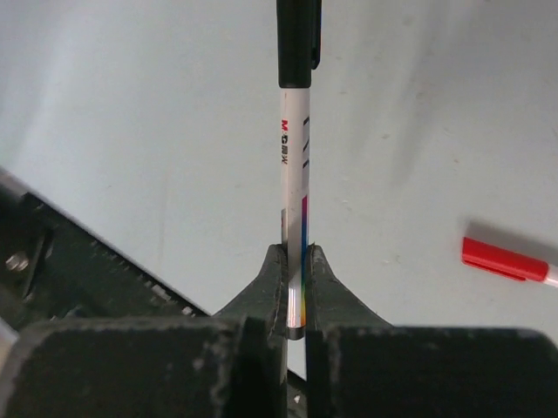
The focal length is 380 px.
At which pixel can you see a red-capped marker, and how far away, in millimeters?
(538, 272), 177 millimeters

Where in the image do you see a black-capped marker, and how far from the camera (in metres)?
[295, 165], 0.129 metres

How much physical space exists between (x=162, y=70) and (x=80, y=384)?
26.4cm

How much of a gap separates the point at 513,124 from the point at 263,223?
15.2 cm

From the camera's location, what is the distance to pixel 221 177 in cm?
25.2

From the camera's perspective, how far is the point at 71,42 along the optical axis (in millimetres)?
292

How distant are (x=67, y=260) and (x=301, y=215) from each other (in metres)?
0.251

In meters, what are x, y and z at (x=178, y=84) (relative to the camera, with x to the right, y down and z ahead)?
(-0.068, -0.085, 0.259)

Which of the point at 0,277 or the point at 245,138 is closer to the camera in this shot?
the point at 245,138

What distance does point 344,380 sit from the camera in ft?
0.105

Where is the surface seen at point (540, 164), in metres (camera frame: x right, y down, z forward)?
(0.133, -0.023, 0.182)

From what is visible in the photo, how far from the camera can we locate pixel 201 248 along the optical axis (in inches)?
10.34

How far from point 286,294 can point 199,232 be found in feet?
0.583

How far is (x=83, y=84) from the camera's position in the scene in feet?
0.956

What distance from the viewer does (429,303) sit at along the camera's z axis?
0.683 ft

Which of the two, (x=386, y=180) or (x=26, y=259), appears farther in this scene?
(x=26, y=259)

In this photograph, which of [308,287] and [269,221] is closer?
[308,287]

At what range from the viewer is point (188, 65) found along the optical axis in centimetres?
25.5

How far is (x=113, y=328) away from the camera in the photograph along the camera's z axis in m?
0.035
